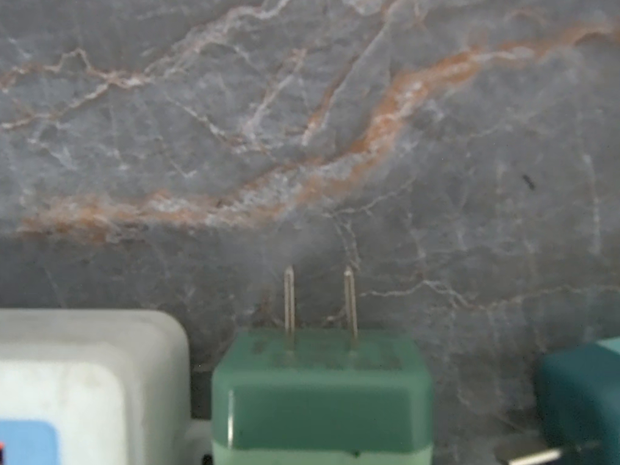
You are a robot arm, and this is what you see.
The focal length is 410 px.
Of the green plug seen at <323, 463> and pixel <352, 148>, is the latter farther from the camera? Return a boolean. True
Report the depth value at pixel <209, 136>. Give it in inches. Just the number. 3.8
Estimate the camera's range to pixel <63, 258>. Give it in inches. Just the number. 4.0
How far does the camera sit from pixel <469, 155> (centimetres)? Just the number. 9.5
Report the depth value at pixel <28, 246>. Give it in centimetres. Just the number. 10.1
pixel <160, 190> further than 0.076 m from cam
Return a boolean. True
